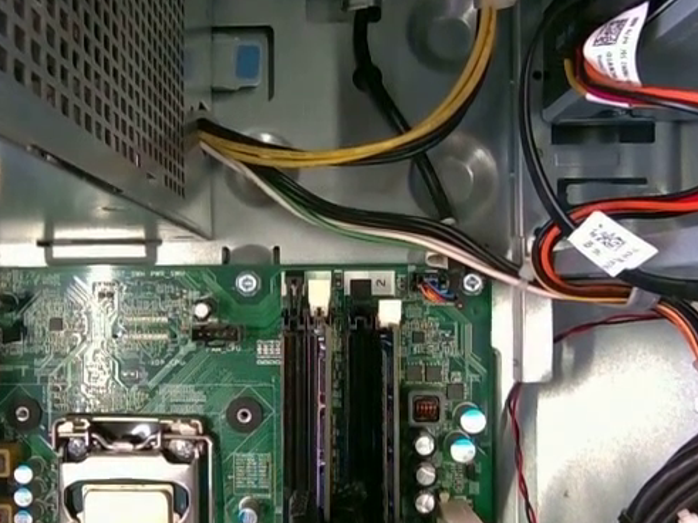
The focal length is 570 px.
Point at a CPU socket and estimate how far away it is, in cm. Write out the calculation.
Position in the image: (135, 478)
Opposite edges: (59, 512), (213, 505)
Size in the image = √((213 - 59)² + (512 - 505)²) = 154 px
Real size ≈ 5.0 cm
Distance = focal length × real size / size in the image = 570 × 5.0 / 154 = 18.5 cm
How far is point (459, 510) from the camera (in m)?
0.167
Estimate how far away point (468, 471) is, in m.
0.175
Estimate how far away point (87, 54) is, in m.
0.090
